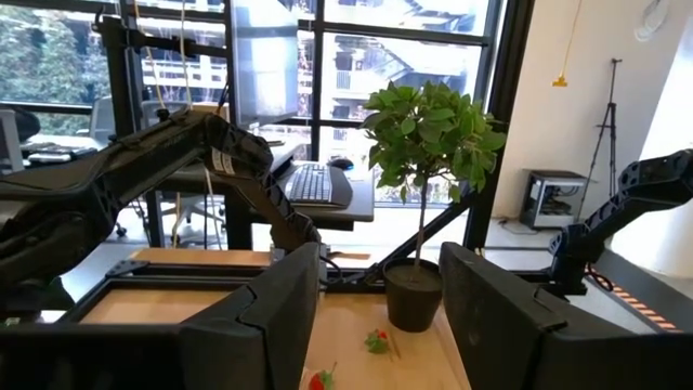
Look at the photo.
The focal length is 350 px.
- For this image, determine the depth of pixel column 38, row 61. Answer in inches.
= 113
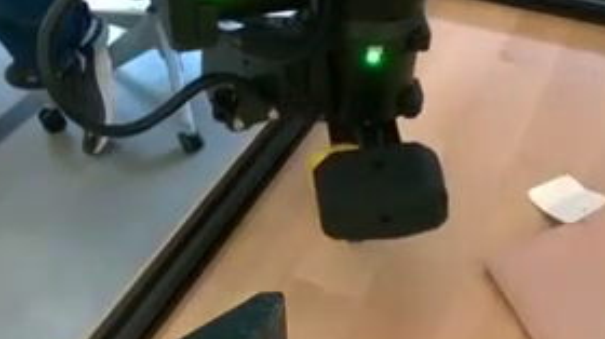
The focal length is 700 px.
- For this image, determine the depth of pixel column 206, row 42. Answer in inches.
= 13
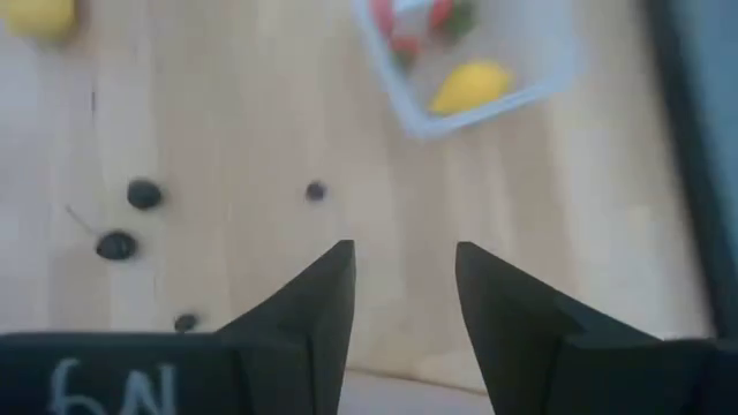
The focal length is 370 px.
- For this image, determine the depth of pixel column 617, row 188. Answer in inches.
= 13
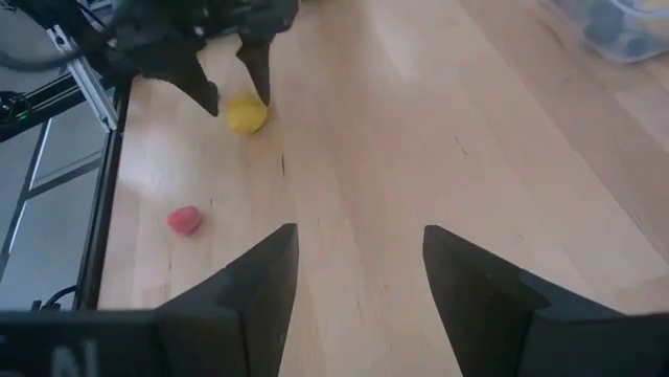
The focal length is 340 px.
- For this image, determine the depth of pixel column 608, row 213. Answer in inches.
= 9
